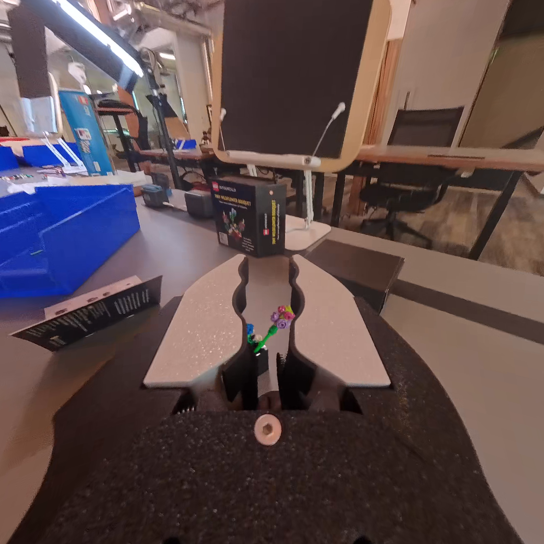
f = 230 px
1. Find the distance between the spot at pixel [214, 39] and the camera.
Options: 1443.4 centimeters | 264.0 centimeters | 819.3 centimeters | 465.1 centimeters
465.1 centimeters
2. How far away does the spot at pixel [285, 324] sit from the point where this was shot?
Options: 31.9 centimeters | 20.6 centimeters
20.6 centimeters
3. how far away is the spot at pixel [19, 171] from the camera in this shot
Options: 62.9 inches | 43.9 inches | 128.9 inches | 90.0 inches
43.9 inches
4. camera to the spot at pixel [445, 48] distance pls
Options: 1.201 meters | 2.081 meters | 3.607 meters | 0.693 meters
3.607 meters
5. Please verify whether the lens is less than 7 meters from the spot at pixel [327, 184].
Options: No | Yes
Yes
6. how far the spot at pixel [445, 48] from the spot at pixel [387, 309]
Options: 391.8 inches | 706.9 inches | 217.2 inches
217.2 inches
